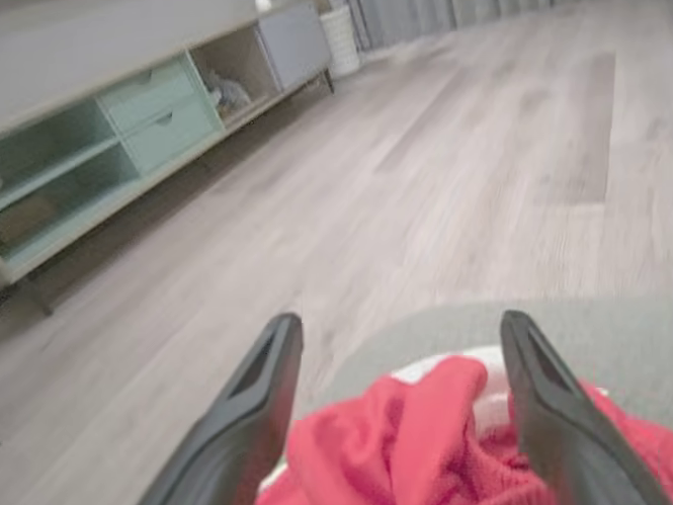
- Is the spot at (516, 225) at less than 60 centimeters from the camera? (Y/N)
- N
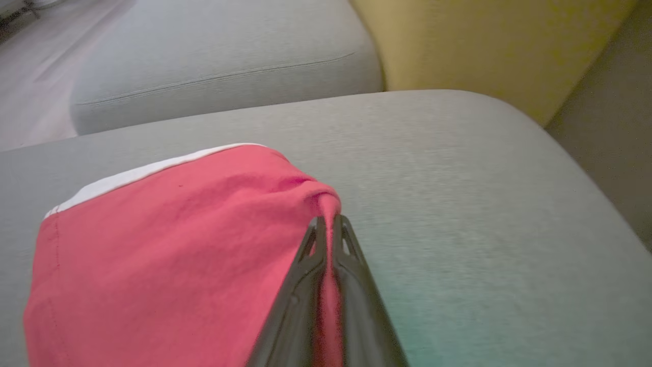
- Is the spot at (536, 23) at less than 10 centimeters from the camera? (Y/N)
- N
